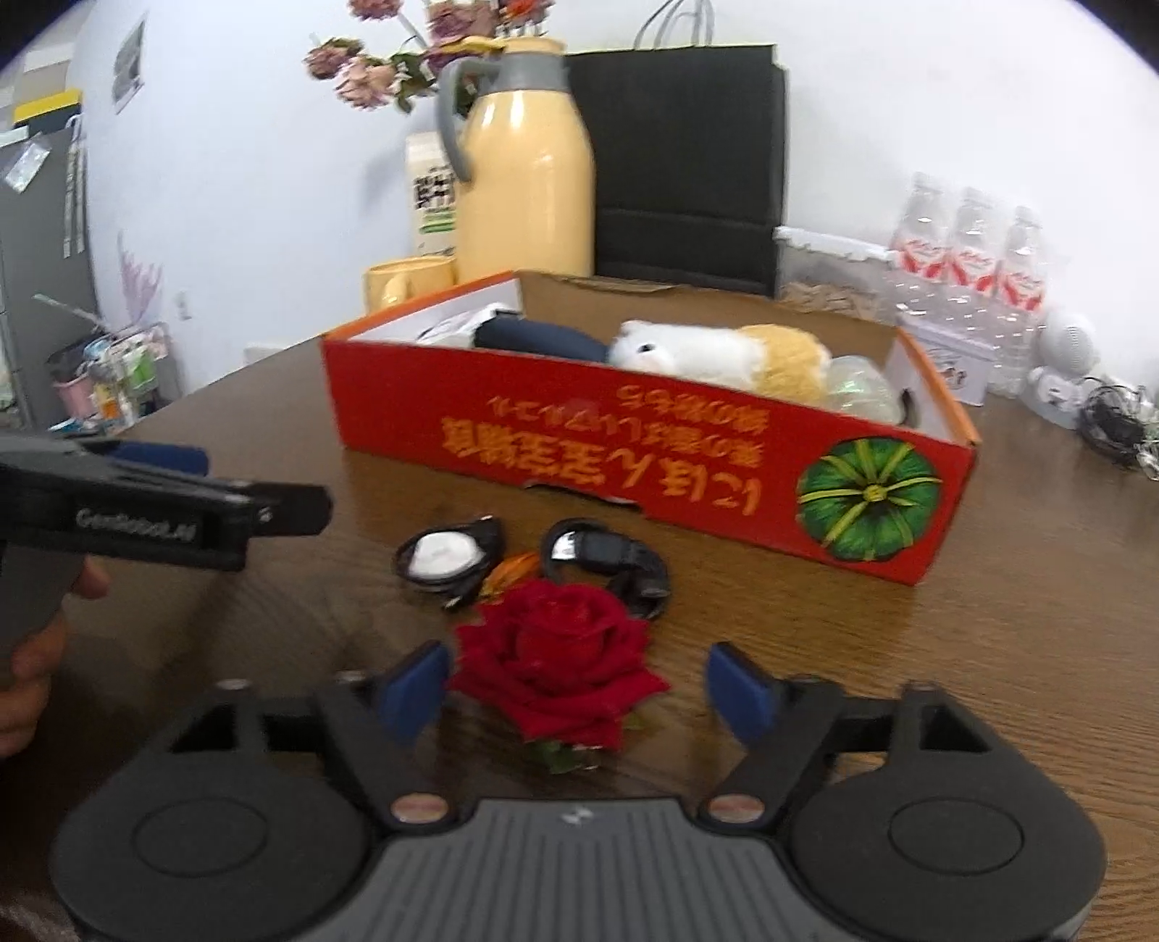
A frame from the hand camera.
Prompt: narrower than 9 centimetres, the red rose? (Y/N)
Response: Y.

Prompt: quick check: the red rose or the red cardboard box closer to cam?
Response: The red rose.

